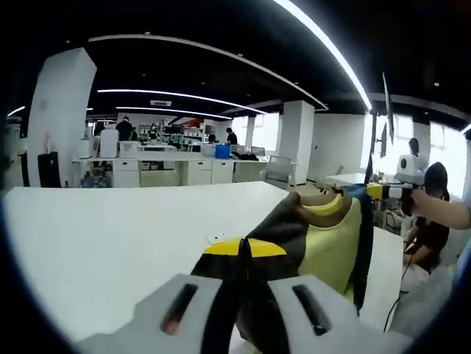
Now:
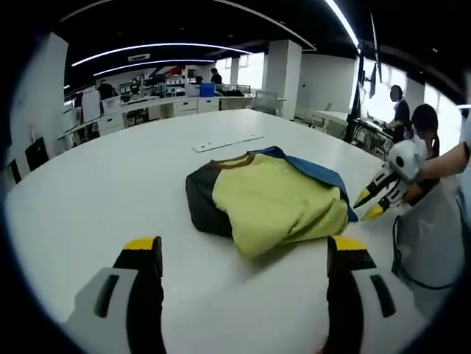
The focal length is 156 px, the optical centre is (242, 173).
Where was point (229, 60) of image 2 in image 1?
[246, 118]
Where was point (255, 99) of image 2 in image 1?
[268, 163]
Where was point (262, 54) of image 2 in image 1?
[277, 114]
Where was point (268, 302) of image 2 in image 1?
out of view
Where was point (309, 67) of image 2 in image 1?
[321, 127]
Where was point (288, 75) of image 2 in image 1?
[302, 137]
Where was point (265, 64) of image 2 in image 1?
[279, 125]
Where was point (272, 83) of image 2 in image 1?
[286, 145]
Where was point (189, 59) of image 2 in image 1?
[208, 113]
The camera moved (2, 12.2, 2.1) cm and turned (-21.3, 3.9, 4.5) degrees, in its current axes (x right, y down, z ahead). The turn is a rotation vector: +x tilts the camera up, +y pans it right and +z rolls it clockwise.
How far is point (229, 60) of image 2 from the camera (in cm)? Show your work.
Same point in image 1: (246, 118)
Lens distortion: too large to triangulate
Depth ≈ 538.3 cm
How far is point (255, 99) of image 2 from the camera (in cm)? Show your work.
Same point in image 1: (268, 163)
Lens distortion: too large to triangulate
Depth ≈ 279.7 cm
